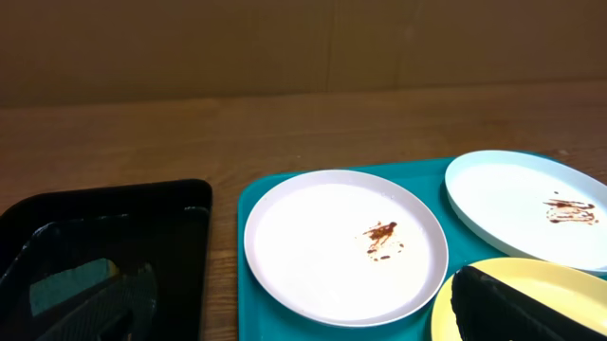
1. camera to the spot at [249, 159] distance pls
16.7 inches
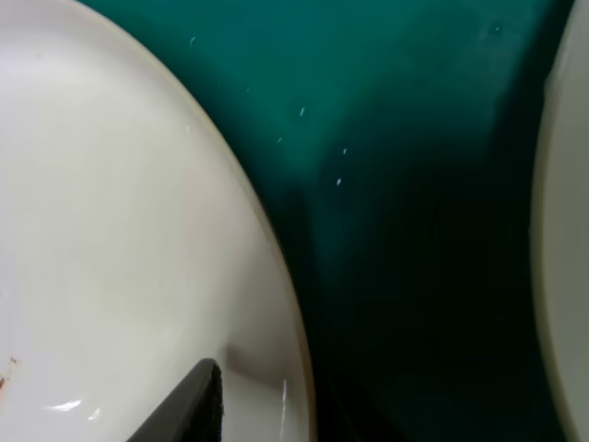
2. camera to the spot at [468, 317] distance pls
3.6 inches
